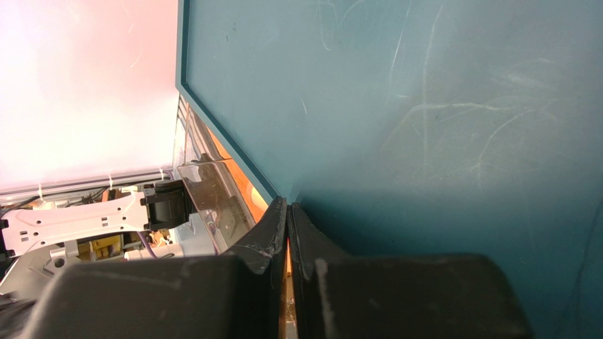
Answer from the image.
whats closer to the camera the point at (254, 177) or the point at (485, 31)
point at (485, 31)
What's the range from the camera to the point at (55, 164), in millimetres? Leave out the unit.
765
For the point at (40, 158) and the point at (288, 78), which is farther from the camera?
point at (40, 158)
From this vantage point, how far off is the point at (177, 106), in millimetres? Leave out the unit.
797
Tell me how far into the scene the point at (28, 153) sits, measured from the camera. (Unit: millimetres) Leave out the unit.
715
